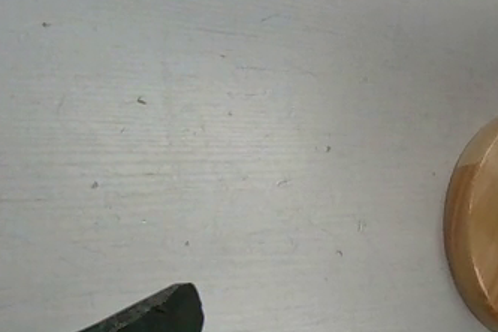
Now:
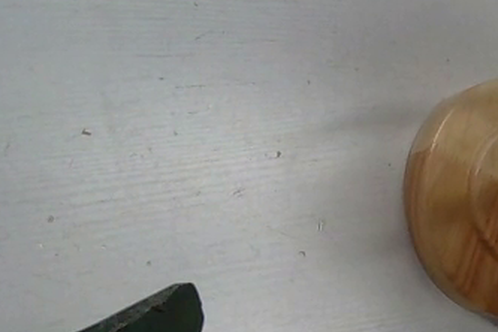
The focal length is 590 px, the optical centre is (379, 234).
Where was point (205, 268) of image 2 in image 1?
[243, 256]
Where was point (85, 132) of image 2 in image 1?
[141, 100]
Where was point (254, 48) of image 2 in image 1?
[318, 38]
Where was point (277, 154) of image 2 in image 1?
[327, 149]
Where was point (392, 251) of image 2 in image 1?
[426, 262]
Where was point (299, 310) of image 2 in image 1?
[329, 310]
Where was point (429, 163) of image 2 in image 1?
[477, 178]
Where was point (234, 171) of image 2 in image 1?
[282, 160]
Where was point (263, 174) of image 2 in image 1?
[311, 167]
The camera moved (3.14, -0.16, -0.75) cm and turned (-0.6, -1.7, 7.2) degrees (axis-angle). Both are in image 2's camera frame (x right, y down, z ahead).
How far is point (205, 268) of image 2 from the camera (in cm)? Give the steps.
In image 1: (243, 256)
Lens distortion: small
With the camera's turn undone = (243, 256) rotated by (0.6, 1.7, -7.2) degrees = (265, 265)
Shift in x = 265 - 205 = 60 px
Pixels from centre = 265 - 379 = -114 px
Depth = (focal length * move right - pixels from centre * move ahead) / shift = (590 * 3.14 - (-114) * (-0.75)) / 60 = (1852.6 - 85.5) / 60 = 1767.1 / 60 = 29.5 cm
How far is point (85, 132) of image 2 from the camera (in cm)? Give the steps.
In image 1: (141, 100)
Lens distortion: small
With the camera's turn undone = (141, 100) rotated by (0.6, 1.7, -7.2) degrees = (146, 125)
Shift in x = 146 - 85 = 61 px
Pixels from centre = 146 - 379 = -233 px
Depth = (focal length * move right - pixels from centre * move ahead) / shift = (590 * 3.14 - (-233) * (-0.75)) / 61 = (1852.6 - 174.75) / 61 = 1677.85 / 61 = 27.5 cm
